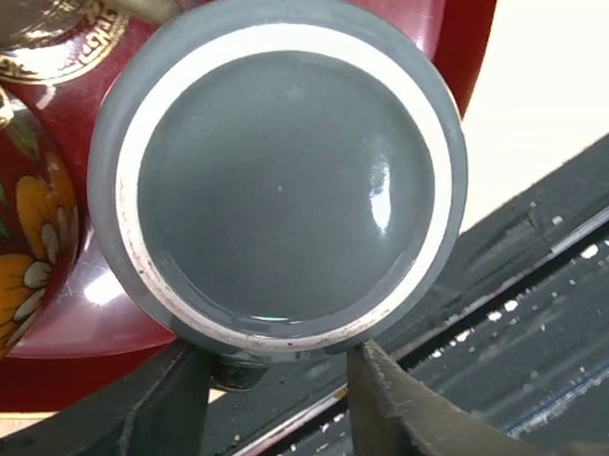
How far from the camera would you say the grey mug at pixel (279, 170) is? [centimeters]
10.6
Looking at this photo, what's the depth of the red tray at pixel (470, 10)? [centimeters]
17.3
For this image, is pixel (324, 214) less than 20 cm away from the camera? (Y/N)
Y
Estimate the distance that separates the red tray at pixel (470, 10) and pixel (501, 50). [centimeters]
3.2
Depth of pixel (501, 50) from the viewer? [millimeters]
198
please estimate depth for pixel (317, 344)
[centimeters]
11.6
